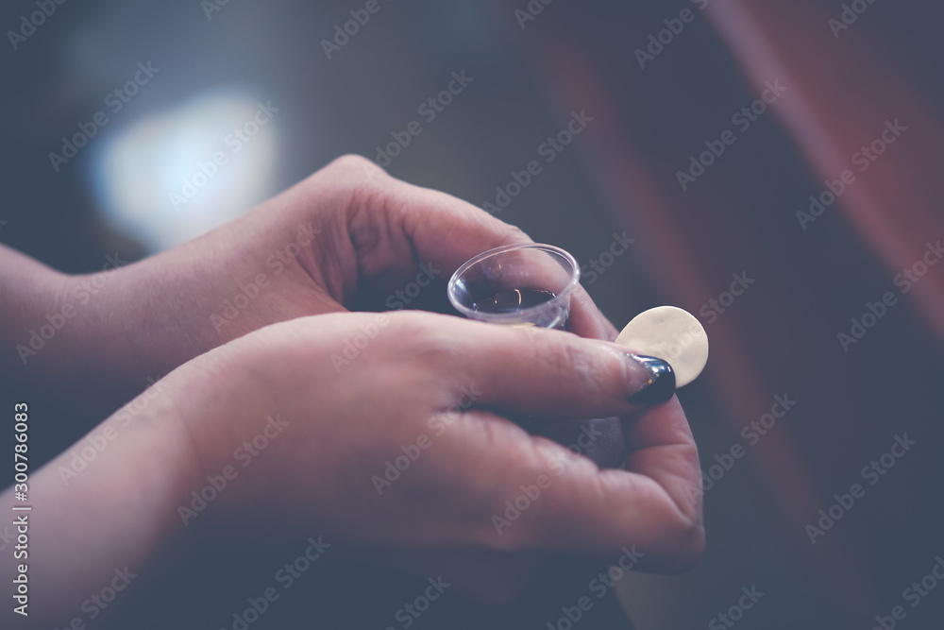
Please identify which of the point at <713, 112> and the glass cup rim is nearest the camera.
It looks like the glass cup rim is nearer.

Please identify which of the point at <484, 432> and the point at <729, 187> is nearest the camera.
It looks like the point at <484, 432> is nearer.

How far does the camera sit from the point at <564, 169>? A rough figure will do.
Approximately 30 cm.

What's the as-the-crow-flies distance from the glass cup rim located at <525, 310> to the point at <484, 432>? A rough figure will do.
I get 4 cm.

Distance between the point at <729, 187> and the point at <713, 112> please
A rough figure will do.
I'd say 3 cm.

